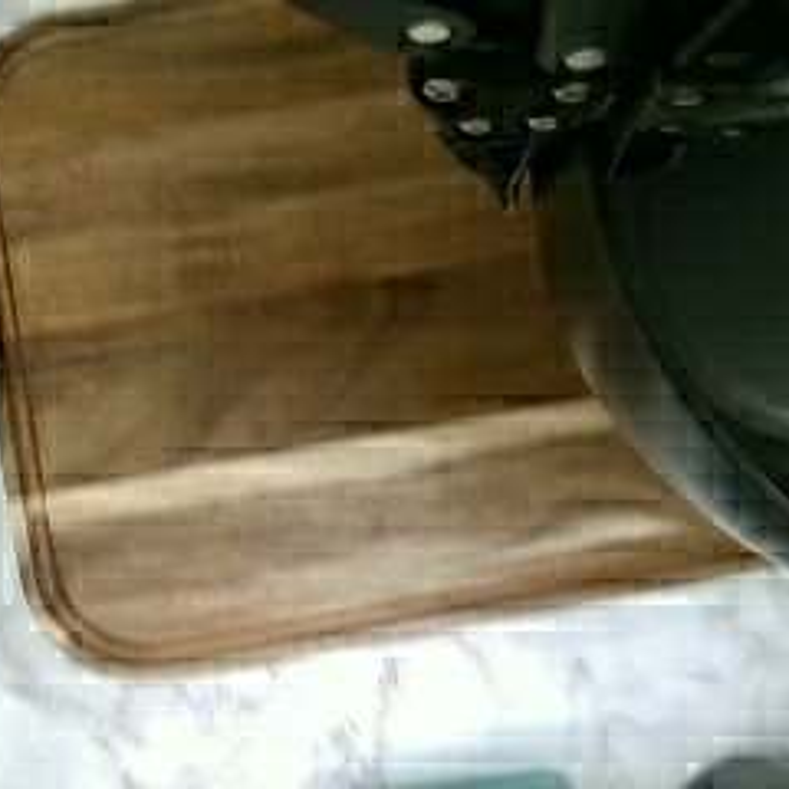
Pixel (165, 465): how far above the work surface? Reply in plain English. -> It's 1.6 centimeters up.
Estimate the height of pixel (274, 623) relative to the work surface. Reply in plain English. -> Its height is 1.6 centimeters.
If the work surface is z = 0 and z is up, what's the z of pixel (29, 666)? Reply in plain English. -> Its height is 0.0 centimeters.
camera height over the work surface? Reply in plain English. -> The camera is at 46.4 centimeters.
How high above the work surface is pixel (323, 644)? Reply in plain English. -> Its height is 1.6 centimeters.
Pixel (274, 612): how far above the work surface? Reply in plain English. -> Its height is 1.6 centimeters.
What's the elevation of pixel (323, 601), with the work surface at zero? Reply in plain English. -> Its height is 1.6 centimeters.
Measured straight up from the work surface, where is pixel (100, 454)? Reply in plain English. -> It's 1.6 centimeters up.
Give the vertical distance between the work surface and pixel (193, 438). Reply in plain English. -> Its height is 1.5 centimeters.
